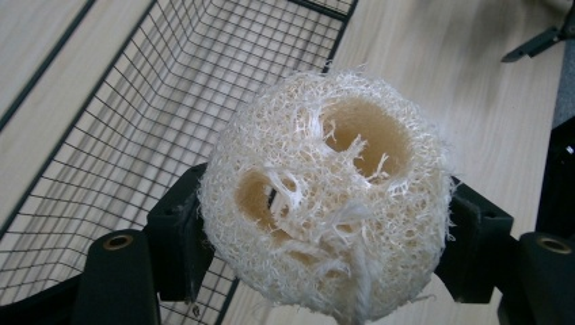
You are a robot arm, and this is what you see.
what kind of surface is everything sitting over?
It's a light wood-grain surface, like a tabletop.

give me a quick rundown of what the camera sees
A pale, fibrous loofah with hollow holes in its end is between two black gripper fingers. Behind it is a black wire mesh basket on a light wood-grain surface.

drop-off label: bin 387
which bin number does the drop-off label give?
bin 387

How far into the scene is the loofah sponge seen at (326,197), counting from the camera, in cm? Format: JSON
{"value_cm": 6.6}

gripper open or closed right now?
It's partly open, with the black fingers closed on either side of a loofah.

